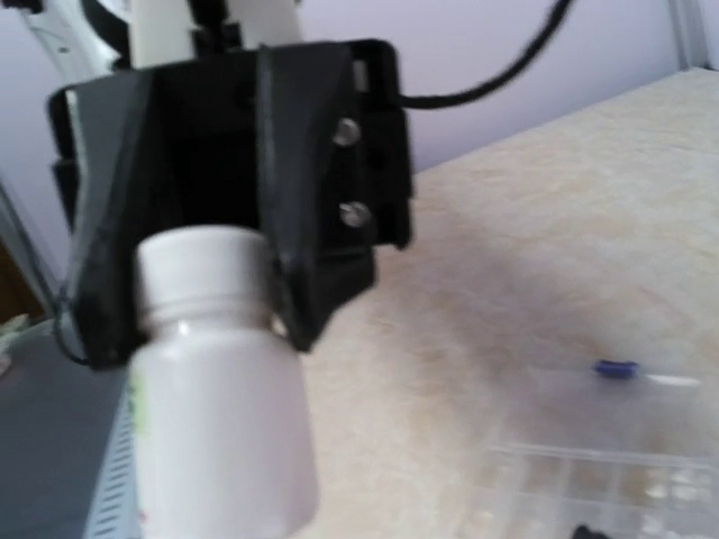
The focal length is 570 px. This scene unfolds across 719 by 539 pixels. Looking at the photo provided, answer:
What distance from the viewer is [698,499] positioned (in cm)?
23.5

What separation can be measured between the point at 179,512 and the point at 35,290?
79.1cm

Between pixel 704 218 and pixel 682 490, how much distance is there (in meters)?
0.270

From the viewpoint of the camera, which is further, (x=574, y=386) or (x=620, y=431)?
(x=574, y=386)

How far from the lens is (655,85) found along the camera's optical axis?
74.6 centimetres

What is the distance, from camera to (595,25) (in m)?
0.764

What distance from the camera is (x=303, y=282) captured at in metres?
0.081

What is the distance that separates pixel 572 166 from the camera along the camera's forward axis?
0.603 metres

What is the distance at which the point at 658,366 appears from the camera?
0.315 meters

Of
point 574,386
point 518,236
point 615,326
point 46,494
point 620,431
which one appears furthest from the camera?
point 518,236

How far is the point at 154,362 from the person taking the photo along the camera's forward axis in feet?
0.264

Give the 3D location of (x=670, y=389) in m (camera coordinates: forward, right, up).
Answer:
(0.297, 0.180, -0.068)

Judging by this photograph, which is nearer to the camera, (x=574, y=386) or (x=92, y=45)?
(x=92, y=45)

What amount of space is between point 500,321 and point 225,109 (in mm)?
317

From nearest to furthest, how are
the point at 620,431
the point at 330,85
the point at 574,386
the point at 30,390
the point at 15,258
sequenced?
the point at 330,85, the point at 620,431, the point at 574,386, the point at 30,390, the point at 15,258

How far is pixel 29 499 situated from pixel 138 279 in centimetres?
43.8

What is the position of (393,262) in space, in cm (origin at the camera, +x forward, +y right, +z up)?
(55.7, 3.9, 0.7)

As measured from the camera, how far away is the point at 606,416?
0.301m

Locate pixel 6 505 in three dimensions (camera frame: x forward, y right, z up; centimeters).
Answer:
(41.1, -28.8, -19.5)

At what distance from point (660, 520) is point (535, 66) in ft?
2.244

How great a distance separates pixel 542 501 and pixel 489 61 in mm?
640

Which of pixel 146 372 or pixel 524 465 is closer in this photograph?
pixel 146 372

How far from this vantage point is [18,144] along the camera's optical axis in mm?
672
